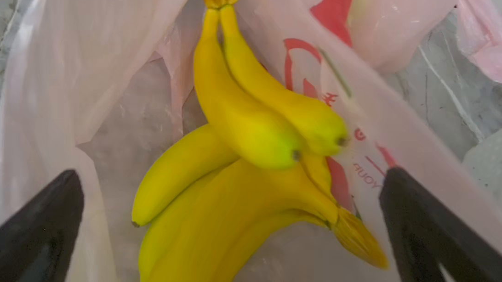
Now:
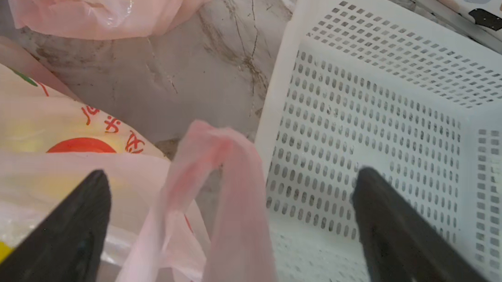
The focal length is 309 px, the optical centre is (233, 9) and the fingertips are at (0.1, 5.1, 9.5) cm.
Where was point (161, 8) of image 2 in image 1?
[405, 43]
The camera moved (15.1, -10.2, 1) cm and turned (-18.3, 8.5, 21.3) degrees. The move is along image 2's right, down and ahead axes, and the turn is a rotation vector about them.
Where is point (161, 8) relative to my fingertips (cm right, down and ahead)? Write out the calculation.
In image 1: (405, 43)
Lens distortion: small
With the camera's turn undone = (405, 43) rotated by (18.3, -8.5, -21.3) degrees = (339, -110)
Shift in x = 339 - 161 = 178 px
Pixels from centre = 339 - 233 = 106 px
Depth = (focal length · move right - pixels from centre · move ahead) / shift = (309 · 15.1 - 106 · 1) / 178 = (4665.9 - 106) / 178 = 4559.9 / 178 = 25.6 cm
Right of the camera = (x - centre x) · depth / focal length = (161 - 233) · 25.6 / 309 = -6.0 cm
Down from the camera = (y - centre y) · depth / focal length = (8 - 9) · 25.6 / 309 = -0.1 cm
From the fingertips = (right, down, depth) - fingertips = (-6.0, -0.1, 25.6) - (0.1, 5.1, 9.5) = (-6.1, -5.2, 16.1) cm
Between the fingers? no
